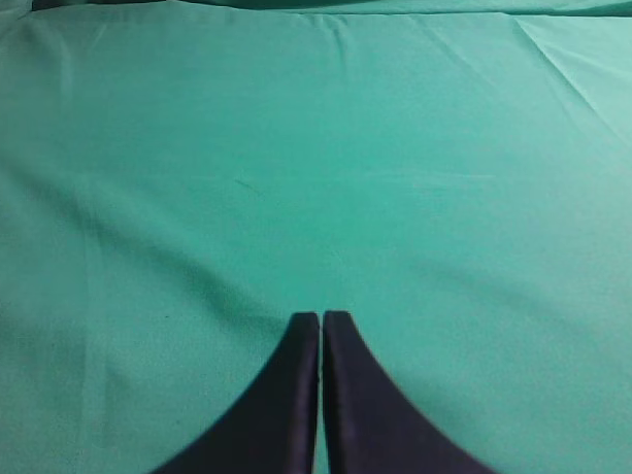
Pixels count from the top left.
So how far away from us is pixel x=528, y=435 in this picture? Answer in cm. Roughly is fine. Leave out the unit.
23
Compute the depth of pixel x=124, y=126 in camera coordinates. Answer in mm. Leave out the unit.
367
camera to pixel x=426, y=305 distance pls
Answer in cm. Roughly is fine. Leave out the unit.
27
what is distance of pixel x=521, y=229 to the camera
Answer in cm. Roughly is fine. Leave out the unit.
32
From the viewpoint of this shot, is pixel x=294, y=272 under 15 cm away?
No.
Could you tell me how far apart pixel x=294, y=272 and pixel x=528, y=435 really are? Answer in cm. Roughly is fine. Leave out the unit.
14
